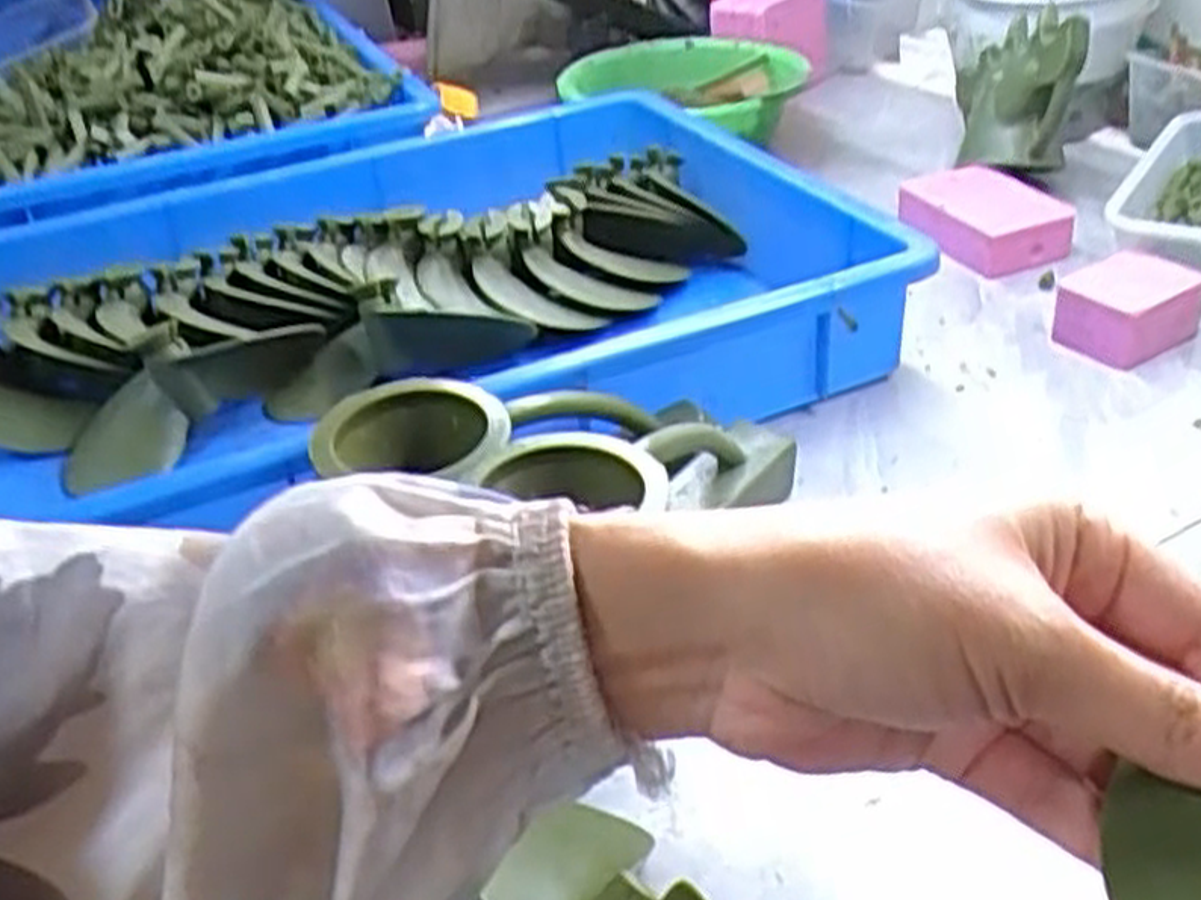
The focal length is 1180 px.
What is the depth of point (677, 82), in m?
0.92
